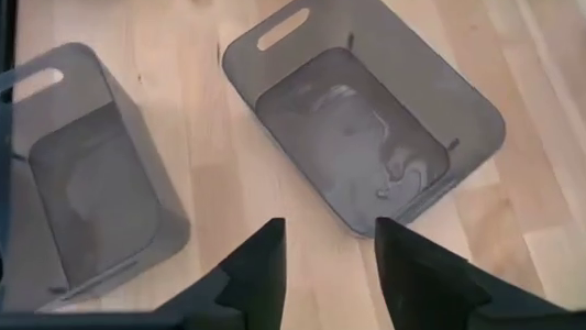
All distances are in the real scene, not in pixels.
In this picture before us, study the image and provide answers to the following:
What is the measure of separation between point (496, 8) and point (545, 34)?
0.187ft

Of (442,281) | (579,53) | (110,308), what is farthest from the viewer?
(579,53)

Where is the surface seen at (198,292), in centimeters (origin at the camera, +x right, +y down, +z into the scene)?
(-1.6, 2.2, 6.1)

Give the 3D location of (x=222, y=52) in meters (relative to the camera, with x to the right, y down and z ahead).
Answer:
(-0.075, -0.121, 0.388)

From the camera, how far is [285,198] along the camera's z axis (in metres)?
0.328

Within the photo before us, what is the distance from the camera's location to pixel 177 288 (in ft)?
1.006

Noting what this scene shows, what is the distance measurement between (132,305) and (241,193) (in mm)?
134

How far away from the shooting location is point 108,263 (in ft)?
1.043

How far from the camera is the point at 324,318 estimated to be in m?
0.290

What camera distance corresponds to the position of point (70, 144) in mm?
364

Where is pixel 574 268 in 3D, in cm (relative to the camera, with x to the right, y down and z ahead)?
(23.6, 8.7, 28.9)

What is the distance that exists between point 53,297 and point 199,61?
26.5 cm

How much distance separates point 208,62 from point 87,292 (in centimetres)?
25.0

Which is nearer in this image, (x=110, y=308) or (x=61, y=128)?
(x=110, y=308)

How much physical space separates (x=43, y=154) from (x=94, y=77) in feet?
0.310

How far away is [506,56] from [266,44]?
24.8 centimetres

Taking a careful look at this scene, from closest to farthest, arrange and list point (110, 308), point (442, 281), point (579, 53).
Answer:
point (442, 281) → point (110, 308) → point (579, 53)

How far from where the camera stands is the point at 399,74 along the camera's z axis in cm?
35.8

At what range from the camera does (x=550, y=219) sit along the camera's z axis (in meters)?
0.304

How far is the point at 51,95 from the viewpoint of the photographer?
0.387m

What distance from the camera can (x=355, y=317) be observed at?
11.35 inches

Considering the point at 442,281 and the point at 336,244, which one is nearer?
the point at 442,281
